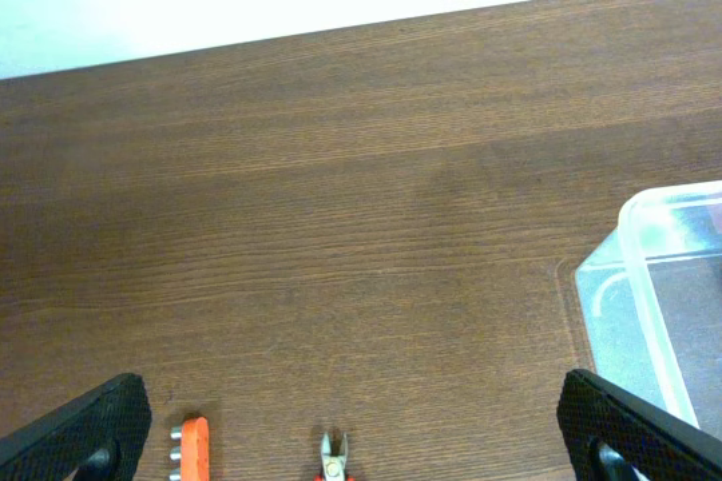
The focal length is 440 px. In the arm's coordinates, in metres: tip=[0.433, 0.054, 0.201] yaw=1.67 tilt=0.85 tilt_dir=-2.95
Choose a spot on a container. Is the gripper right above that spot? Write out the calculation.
Container: pixel (686, 349)
Going straight down, the gripper lands at: (388, 412)
Gap right in the picture ≈ 0.195 m
Gap up in the picture ≈ 0.039 m
Picture right, in the arm's axes = (cos(yaw), sin(yaw)) = (cos(1.67), sin(1.67)) = (-0.099, 0.995)
Picture up, in the arm's axes = (-sin(yaw), cos(yaw)) = (-0.995, -0.099)
Move = gap right × picture right + gap up × picture up = 0.195 × (-0.099, 0.995) + 0.039 × (-0.995, -0.099) = (-0.058, 0.190) m
Goal = tip + move = (0.433, 0.054) + (-0.058, 0.190) = (0.375, 0.244) m
Length of the move = √((-0.058)² + 0.190²) = 0.199 m
Lined up (within 0.02 m)? 0.199 ≥ 0.02, so no
